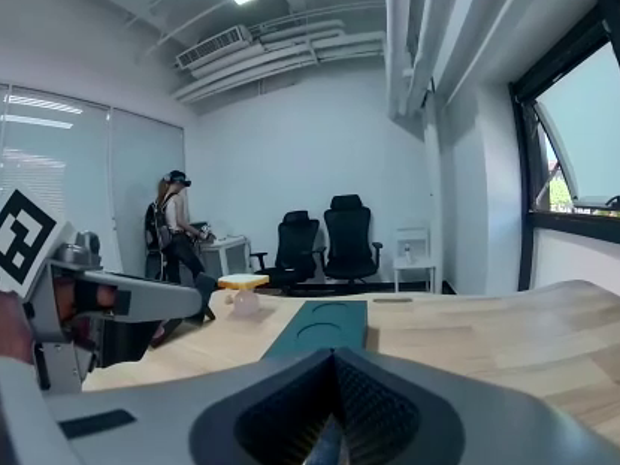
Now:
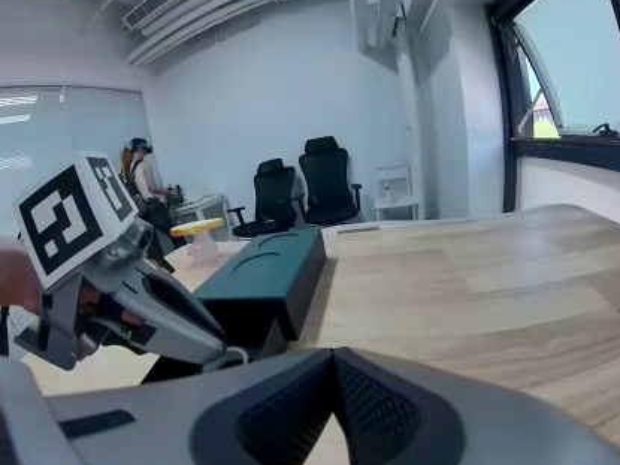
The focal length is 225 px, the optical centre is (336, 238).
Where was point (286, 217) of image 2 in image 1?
[306, 267]
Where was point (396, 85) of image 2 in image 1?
[421, 153]
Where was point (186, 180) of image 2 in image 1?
[214, 218]
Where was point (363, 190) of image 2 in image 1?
[383, 249]
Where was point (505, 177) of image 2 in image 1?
[522, 247]
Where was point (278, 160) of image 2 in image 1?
[304, 212]
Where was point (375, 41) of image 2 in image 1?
[405, 110]
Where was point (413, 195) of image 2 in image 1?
[431, 257]
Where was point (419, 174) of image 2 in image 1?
[438, 238]
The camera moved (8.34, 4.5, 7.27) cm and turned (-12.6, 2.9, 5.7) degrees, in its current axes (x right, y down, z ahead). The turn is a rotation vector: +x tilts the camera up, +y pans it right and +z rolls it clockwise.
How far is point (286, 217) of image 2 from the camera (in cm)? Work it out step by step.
In image 1: (306, 267)
Lens distortion: small
With the camera's turn undone = (306, 267) rotated by (12.6, -2.9, -5.7) degrees = (295, 221)
Disparity in x = 295 - 286 = 9 px, too small to triangulate
Depth by eye ~ 219.3 cm
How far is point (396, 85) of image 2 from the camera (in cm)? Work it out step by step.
In image 1: (421, 153)
Lens distortion: too large to triangulate
Depth by eye ~ 203.2 cm
